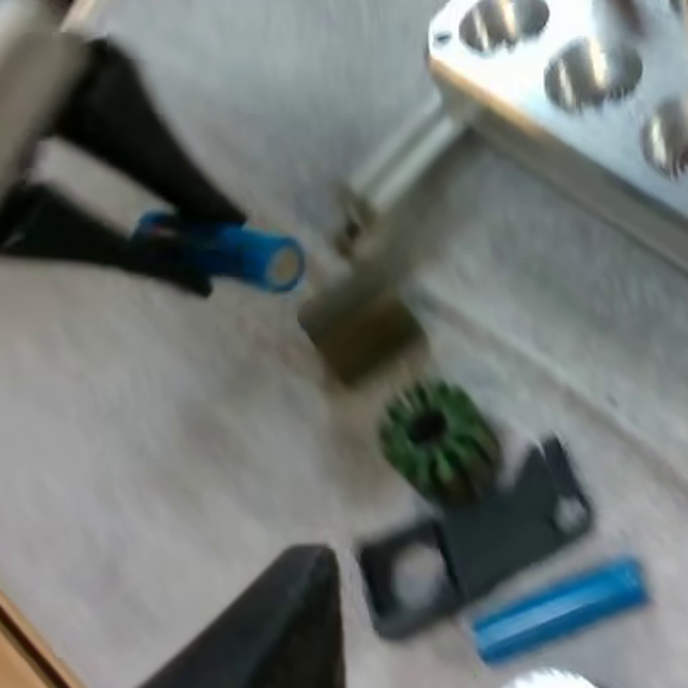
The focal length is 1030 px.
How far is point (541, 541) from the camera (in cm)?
38.5
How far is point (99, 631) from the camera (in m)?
0.43
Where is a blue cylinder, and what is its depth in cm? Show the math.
Location: (607, 592)
Opposite edges: (476, 644), (642, 577)
Size in the image = √((642 − 476)² + (644 − 577)²) = 179 px
Real size ≈ 6.4 cm
Depth = focal length × real size / size in the image = 1030 × 6.4 / 179 = 36.8 cm
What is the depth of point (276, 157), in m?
0.51
